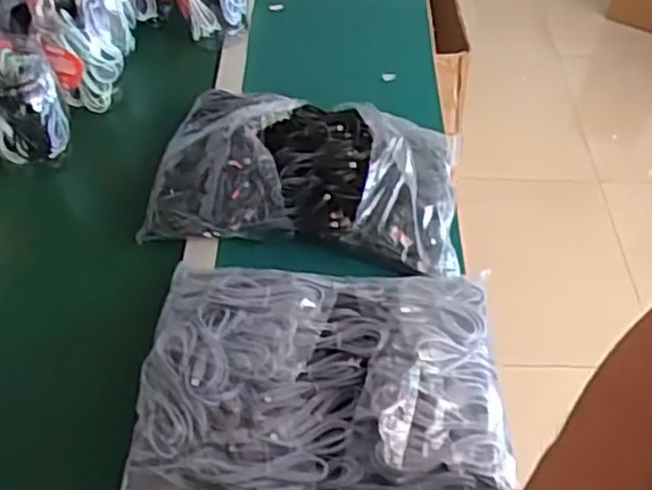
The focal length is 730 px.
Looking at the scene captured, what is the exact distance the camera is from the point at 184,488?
65.4 cm

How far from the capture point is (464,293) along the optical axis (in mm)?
757

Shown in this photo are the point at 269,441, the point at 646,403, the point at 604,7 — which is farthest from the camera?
the point at 604,7

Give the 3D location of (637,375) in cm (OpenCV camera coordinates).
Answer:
(16.3, 6.8, 37.6)

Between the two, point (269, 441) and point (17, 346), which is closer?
point (269, 441)

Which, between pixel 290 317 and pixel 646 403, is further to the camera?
pixel 290 317

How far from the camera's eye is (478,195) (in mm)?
2049

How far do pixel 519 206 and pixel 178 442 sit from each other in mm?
1555

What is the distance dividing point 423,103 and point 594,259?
0.773 metres

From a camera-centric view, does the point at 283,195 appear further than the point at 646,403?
Yes

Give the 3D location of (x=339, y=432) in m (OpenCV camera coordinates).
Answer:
(0.013, 0.179, 0.692)

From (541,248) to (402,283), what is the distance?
4.180ft

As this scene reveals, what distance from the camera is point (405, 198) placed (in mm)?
848

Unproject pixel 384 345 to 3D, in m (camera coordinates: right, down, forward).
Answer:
(0.057, 0.098, 0.704)

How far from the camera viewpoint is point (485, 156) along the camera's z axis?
216.4cm

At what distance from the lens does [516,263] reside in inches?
75.40

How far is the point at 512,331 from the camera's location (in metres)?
1.862

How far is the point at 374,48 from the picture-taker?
1.362 metres

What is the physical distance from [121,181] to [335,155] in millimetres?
351

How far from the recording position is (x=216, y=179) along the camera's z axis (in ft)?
2.828

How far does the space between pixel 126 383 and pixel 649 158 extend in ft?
5.454

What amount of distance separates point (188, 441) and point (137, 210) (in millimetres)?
486

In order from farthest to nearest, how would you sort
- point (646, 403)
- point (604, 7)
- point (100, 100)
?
point (604, 7), point (100, 100), point (646, 403)
